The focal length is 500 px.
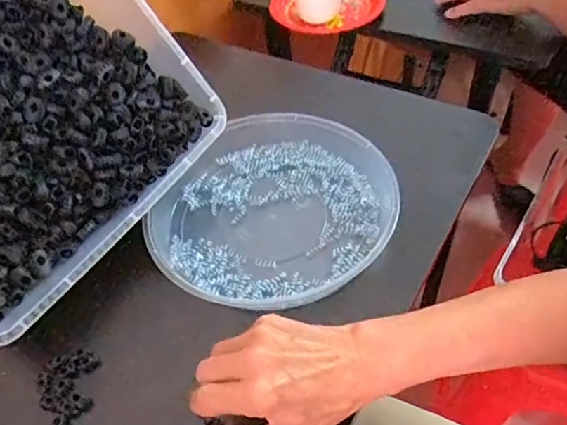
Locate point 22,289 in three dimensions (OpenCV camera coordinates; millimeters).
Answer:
(-208, 61, 398)

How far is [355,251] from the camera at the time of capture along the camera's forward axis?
0.458m

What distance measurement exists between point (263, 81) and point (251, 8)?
7.56 inches

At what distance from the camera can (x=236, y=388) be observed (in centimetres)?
30.2

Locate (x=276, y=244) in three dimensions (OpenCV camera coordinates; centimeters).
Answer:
(-0.7, 3.0, 47.7)

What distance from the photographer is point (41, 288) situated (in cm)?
40.4

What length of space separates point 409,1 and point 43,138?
57.8cm

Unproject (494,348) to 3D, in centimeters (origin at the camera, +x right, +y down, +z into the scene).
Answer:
(14.3, 9.2, 34.1)

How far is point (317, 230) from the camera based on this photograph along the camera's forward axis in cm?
48.3

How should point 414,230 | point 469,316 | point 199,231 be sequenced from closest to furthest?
point 469,316 < point 199,231 < point 414,230

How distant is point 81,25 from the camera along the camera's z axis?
482mm

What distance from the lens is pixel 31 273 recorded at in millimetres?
405

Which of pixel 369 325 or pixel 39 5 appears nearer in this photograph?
pixel 369 325

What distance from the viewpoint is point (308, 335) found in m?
0.335

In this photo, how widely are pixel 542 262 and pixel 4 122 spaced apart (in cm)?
72.2

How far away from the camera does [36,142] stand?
43.5cm

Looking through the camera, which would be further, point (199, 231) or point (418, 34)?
point (418, 34)

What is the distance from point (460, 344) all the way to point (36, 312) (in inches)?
12.11

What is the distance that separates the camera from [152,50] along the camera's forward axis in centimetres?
48.0

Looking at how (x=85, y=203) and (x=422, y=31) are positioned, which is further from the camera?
(x=422, y=31)

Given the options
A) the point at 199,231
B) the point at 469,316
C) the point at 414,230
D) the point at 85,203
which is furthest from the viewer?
the point at 414,230

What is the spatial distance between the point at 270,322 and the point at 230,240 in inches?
6.39

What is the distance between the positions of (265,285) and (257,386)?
0.148m
